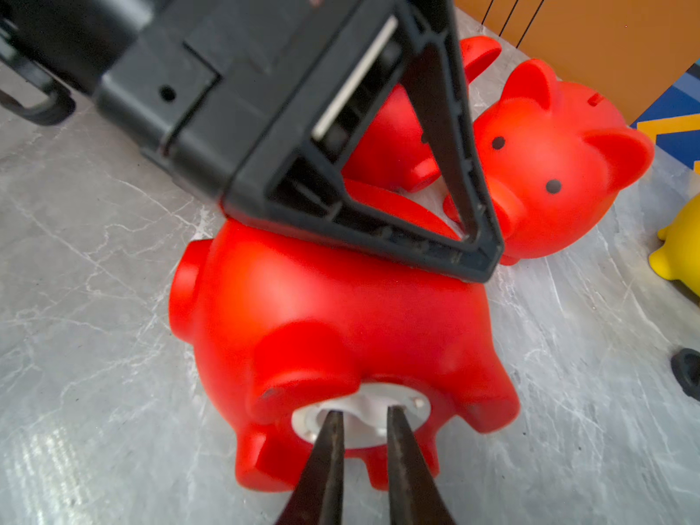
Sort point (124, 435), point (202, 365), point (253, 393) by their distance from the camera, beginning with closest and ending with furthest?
point (253, 393)
point (202, 365)
point (124, 435)

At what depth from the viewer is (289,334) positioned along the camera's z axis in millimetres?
71

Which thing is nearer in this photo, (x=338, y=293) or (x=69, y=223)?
(x=338, y=293)

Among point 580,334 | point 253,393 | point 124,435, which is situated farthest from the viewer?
point 580,334

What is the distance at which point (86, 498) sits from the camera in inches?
5.01

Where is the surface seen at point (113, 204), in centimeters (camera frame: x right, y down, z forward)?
(-14.8, -3.5, 19.4)

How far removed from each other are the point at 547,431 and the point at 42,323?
0.907 feet

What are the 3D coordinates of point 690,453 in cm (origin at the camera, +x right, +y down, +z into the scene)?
(21.4, 11.2, 17.5)

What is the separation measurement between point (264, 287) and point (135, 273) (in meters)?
0.141

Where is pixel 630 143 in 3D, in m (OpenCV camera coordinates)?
(0.132, -0.052, 0.130)

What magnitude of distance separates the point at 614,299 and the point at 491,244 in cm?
21.6

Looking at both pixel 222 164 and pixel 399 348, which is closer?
pixel 222 164

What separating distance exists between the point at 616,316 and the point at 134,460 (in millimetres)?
315

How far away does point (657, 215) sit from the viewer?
0.965 ft

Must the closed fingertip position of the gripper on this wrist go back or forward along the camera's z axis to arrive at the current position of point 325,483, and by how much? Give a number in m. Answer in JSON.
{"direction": "back", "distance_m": 0.030}

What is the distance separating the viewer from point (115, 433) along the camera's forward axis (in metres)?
0.139

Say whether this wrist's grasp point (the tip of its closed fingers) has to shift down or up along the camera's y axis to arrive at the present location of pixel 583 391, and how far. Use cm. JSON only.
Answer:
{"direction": "down", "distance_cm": 2.9}

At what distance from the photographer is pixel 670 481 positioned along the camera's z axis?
0.541 ft

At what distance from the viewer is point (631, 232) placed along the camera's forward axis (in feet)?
0.892

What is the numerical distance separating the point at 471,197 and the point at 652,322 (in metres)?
0.255

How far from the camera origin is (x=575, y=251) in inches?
9.62

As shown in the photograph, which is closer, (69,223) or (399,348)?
(399,348)

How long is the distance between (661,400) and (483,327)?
208 millimetres

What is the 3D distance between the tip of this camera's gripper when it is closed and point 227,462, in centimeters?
8.4

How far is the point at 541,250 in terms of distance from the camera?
0.180 meters

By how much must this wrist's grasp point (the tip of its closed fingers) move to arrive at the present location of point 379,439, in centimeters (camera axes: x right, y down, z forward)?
(0.5, 0.9, 0.9)

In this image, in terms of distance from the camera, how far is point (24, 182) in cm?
19.1
